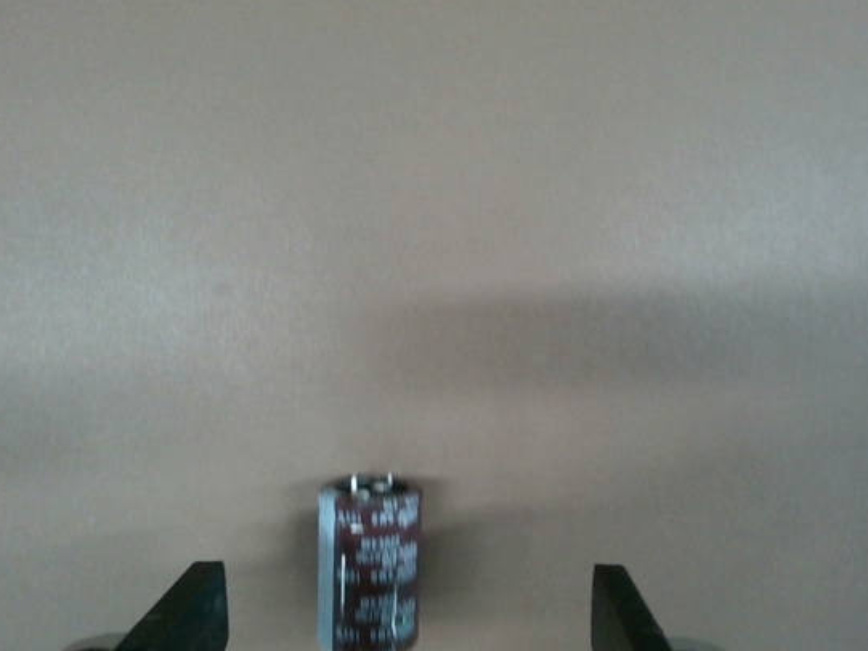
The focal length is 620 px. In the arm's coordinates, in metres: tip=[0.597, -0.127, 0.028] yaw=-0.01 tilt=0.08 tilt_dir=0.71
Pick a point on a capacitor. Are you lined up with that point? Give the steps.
Capacitor: at (369, 512)
Spot straight below the gripper: (408, 586)
Error right in the picture: about -0.010 m
Error up in the picture: about 0.022 m
Picture right, in the arm's axes = (cos(yaw), sin(yaw)) = (cos(-0.01), sin(-0.01)) = (1.000, -0.010)
Picture up, in the arm's axes = (-sin(yaw), cos(yaw)) = (0.010, 1.000)
Move = error right * picture right + error up * picture up = -0.010 * (1.000, -0.010) + 0.022 * (0.010, 1.000) = (-0.010, 0.022) m
Target = tip + move = (0.597, -0.127) + (-0.010, 0.022) = (0.587, -0.105) m
Length of the move = sqrt((-0.010)^2 + 0.022^2) = 0.024 m
Lined up (within 0.02 m)? 0.024 >= 0.02, so no
